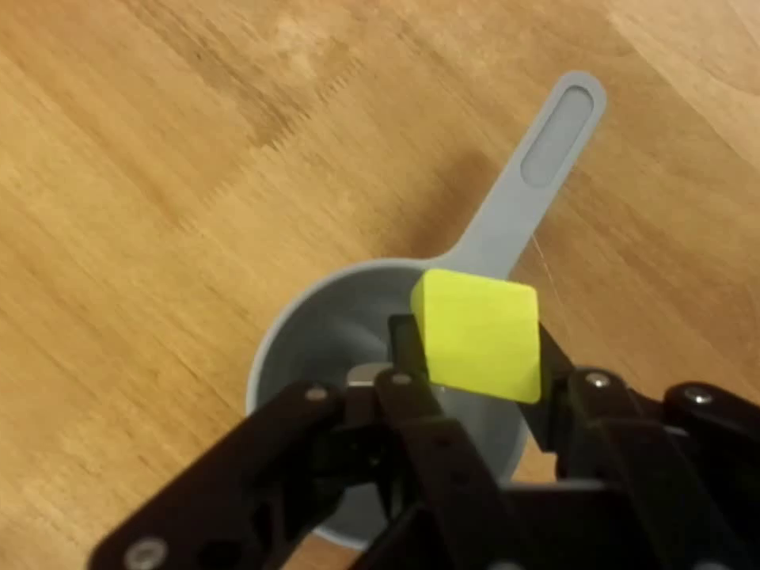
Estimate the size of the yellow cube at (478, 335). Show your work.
True size: about 3.2 cm
Edge pixels: (417, 324), (540, 346)
Apparent size = sqrt((540 - 417)^2 + (346 - 324)^2) = 125 px
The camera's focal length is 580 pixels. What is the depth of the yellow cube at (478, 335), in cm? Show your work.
Distance from the camera = focal length * true size / apparent size = 580 * 3.2 / 125 = 14.8 cm
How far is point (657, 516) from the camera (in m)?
0.079
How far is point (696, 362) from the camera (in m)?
0.253
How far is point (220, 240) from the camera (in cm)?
22.7
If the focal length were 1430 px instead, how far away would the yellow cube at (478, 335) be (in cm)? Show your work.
Distance from the camera = focal length * true size / apparent size = 1430 * 3.2 / 125 = 36.6 cm
